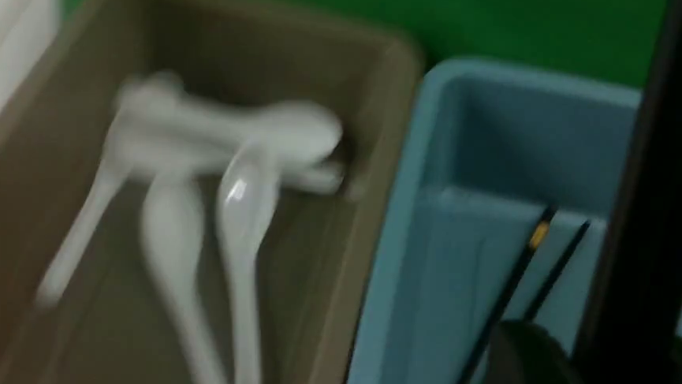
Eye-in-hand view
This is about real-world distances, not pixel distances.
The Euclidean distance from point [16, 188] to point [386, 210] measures twenty-one centimetres.
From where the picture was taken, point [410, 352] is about forty-two centimetres away.
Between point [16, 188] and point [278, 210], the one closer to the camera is point [16, 188].
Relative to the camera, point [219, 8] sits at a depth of forty-seven centimetres.
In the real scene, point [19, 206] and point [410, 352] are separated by twenty-four centimetres, point to point.
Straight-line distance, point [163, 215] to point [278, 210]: eight centimetres.
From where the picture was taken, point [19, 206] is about forty centimetres away.
